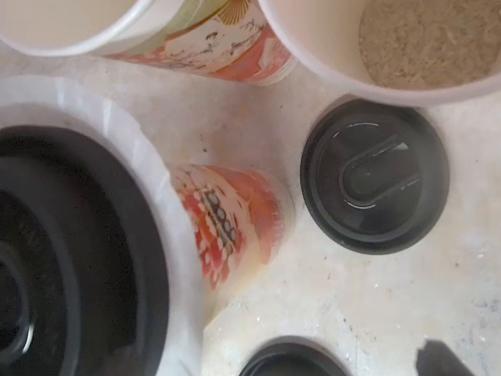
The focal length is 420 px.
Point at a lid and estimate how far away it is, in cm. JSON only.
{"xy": [372, 165], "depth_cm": 24.9}
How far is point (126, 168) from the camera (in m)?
0.116
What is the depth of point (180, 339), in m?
0.111
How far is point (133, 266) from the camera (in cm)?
11.1
